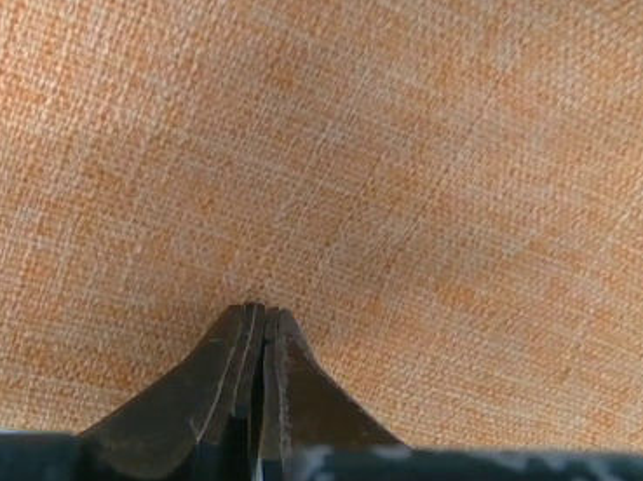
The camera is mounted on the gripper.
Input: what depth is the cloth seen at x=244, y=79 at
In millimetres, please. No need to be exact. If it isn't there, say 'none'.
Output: 120 millimetres.
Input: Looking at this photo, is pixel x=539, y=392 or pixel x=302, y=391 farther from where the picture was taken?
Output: Pixel x=539, y=392.
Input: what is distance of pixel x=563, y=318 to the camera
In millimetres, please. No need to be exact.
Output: 167 millimetres.
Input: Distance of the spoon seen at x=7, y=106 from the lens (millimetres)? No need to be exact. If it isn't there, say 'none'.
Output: none
